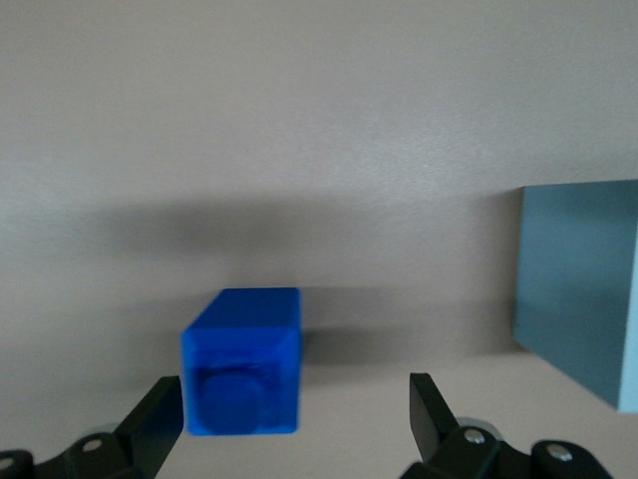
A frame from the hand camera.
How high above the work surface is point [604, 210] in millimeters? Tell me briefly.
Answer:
Its height is 66 mm.
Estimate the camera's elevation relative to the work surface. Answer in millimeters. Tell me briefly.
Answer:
It's 216 mm up.
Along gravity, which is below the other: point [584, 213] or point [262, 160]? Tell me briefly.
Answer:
Point [262, 160] is lower.
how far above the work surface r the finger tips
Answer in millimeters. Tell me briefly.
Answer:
The drop is 67 mm.
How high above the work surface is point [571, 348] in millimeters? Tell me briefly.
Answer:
Its height is 57 mm.
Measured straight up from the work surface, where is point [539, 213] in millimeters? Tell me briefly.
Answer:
It's 24 mm up.
